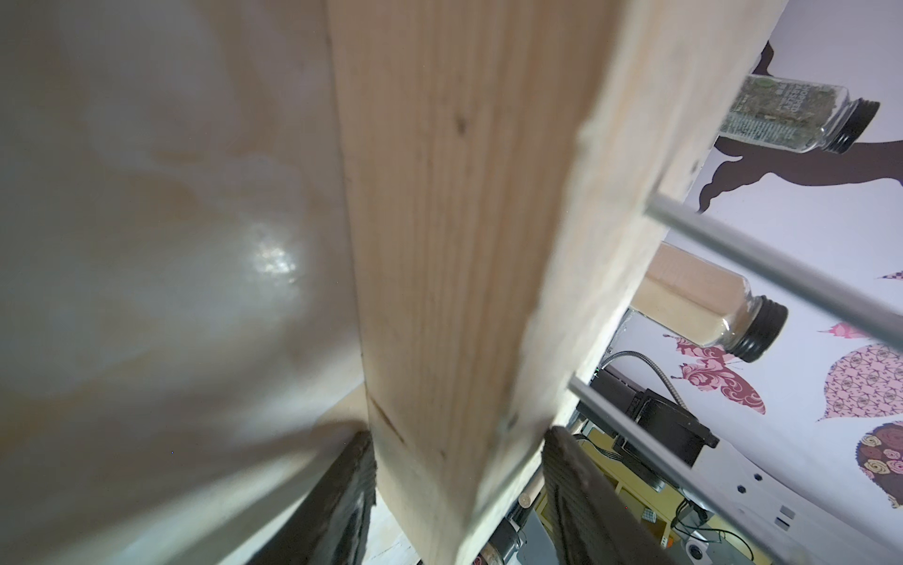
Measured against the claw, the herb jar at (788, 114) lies right.
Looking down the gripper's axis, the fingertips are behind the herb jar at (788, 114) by 266 millimeters.
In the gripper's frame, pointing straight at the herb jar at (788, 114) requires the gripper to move up.
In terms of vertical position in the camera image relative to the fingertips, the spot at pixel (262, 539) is further down.
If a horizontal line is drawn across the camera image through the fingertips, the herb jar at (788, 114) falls above it.
